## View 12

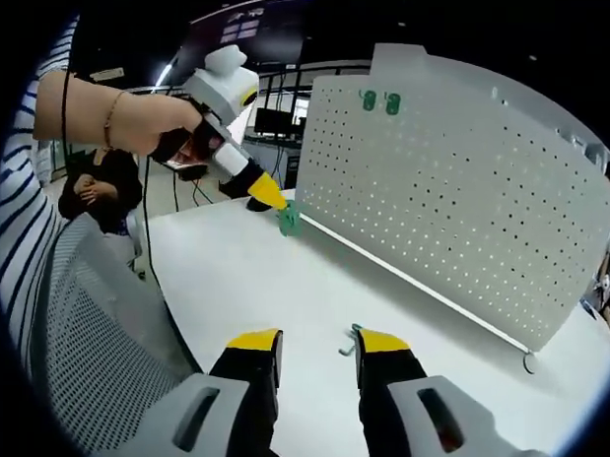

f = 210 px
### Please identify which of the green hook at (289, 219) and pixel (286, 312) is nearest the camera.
Pretty sure it's the green hook at (289, 219).

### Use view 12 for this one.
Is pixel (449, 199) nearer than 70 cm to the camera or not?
Yes.

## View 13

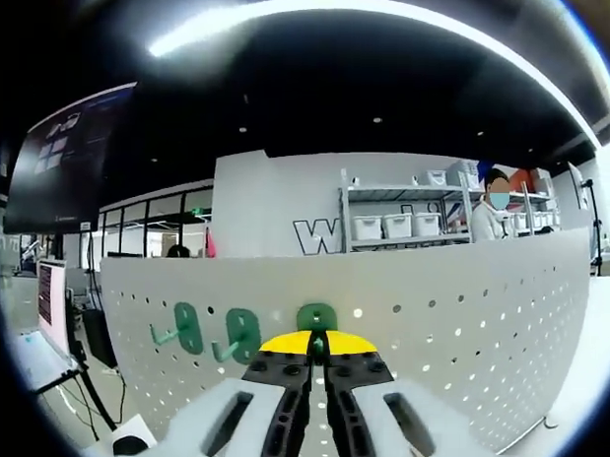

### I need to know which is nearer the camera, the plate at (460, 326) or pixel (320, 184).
Should be the plate at (460, 326).

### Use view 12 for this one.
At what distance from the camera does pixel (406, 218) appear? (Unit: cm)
Maybe 35.0 cm.

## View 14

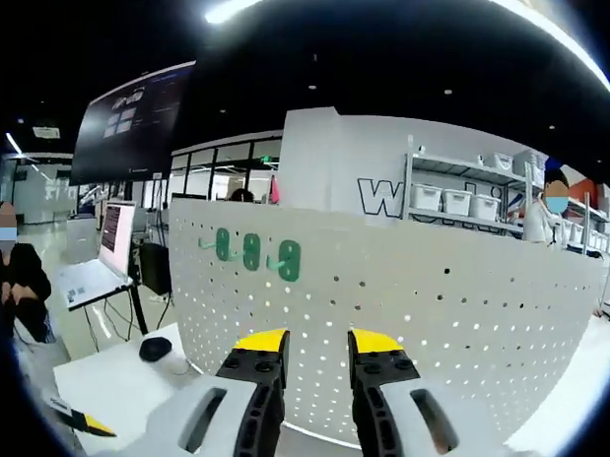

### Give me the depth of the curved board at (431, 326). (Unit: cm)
That's 15.6 cm.

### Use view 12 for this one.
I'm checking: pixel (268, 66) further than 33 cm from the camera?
Yes.

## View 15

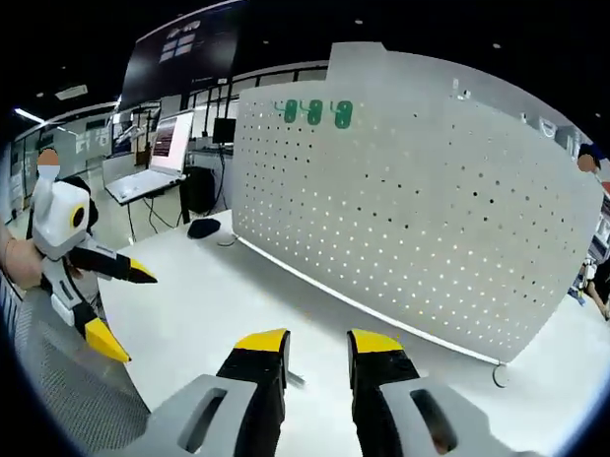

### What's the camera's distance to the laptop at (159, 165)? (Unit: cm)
I'd say 68.4 cm.

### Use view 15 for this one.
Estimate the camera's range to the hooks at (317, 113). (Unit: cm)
29.6 cm from the camera.

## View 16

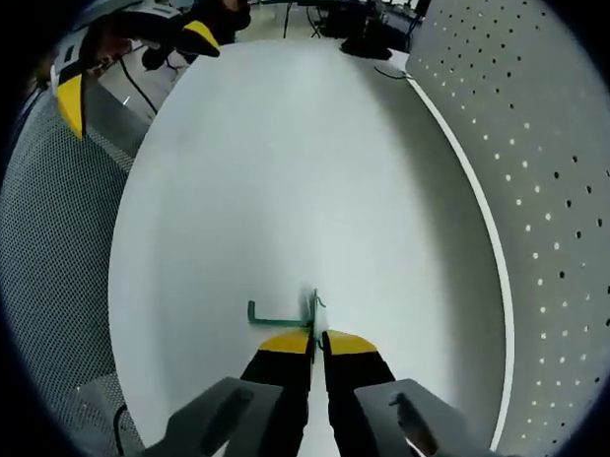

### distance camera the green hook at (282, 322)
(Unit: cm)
About 12.1 cm.

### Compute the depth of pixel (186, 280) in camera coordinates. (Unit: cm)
Close to 12.7 cm.

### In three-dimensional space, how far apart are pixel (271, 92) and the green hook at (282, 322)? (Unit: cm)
About 24.3 cm, straight-line.

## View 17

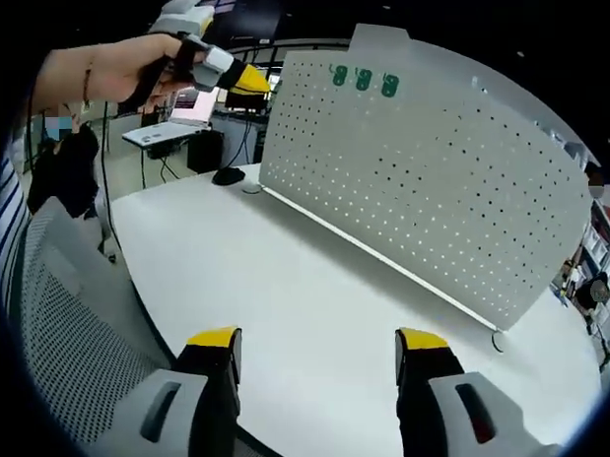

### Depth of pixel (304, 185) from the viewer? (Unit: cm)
Approximately 45.9 cm.

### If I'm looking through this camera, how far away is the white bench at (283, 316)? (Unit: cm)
I'd estimate 24.8 cm.

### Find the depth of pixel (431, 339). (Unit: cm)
About 7.7 cm.

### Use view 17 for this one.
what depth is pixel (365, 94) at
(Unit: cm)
It's about 30.7 cm away.

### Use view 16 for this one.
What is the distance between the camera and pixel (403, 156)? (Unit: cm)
I'd estimate 18.0 cm.

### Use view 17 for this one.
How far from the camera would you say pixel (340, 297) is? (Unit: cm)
Depth: 29.6 cm.

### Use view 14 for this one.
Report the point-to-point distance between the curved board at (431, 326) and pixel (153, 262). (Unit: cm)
It comes to 257.8 cm.

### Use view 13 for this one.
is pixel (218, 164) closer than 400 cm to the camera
Yes.

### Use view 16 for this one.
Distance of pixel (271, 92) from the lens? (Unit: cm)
I'd say 21.1 cm.

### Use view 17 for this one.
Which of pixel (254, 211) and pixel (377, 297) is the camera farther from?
Pixel (254, 211) is farther.

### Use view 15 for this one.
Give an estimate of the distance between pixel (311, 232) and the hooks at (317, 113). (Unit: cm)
Around 20.6 cm.

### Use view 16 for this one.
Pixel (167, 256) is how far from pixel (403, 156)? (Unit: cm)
I get 22.5 cm.

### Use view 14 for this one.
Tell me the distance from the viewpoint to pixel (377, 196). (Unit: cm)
The camera is 254.2 cm from pixel (377, 196).

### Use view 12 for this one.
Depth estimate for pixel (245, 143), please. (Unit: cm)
Depth: 252.4 cm.

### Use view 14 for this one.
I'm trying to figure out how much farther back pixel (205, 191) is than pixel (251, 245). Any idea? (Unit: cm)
Depth difference is 411.6 cm.

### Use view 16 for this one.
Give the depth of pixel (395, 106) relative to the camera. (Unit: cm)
Roughly 21.5 cm from the viewpoint.

